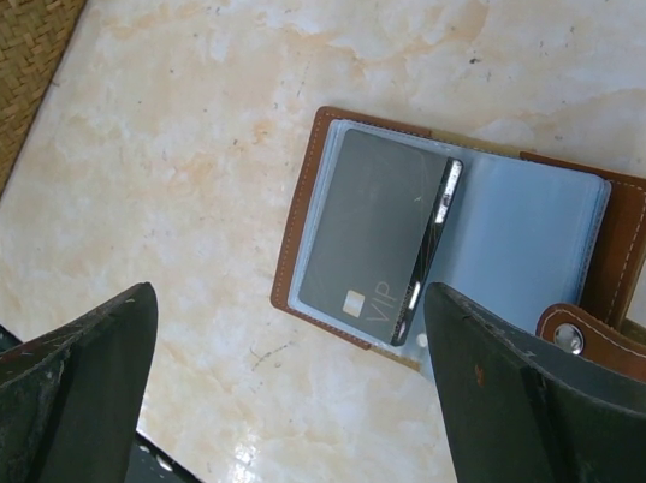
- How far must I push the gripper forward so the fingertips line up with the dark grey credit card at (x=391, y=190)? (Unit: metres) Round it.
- 0.07 metres.
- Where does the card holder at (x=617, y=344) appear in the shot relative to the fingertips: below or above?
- Below.
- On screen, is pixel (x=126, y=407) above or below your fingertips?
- Below.
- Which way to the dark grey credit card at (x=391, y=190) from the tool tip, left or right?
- Right.
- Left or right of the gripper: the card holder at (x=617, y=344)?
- Right.
